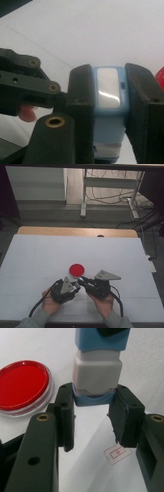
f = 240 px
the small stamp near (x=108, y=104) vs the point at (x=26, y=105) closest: The small stamp near (x=108, y=104).
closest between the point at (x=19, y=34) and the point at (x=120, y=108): The point at (x=120, y=108).
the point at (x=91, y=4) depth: 412 millimeters.
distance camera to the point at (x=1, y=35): 414 millimeters.
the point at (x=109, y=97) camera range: 90 millimeters.
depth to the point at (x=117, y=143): 105 millimeters.
